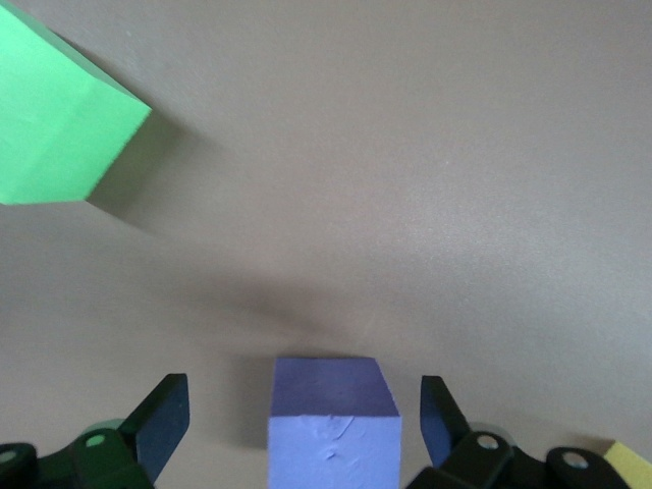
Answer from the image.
1. If the jaws kept going straight ahead, would they pass within 3 centimeters of the purple block at (335,422)?
yes
2. Determine how far the end effector tips are from the green block at (51,116). Give it in centimeters.
14.5 centimeters
